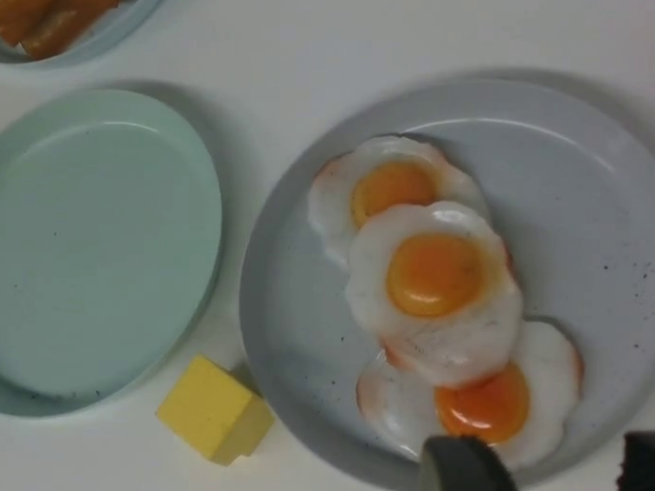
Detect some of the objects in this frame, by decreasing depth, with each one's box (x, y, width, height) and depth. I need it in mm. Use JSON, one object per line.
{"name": "fried egg", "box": [308, 136, 181, 133], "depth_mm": 399}
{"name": "yellow cube", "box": [156, 356, 118, 109], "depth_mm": 368}
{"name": "fried egg", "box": [344, 202, 179, 185], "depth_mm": 358}
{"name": "fried egg", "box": [356, 322, 227, 148], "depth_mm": 343}

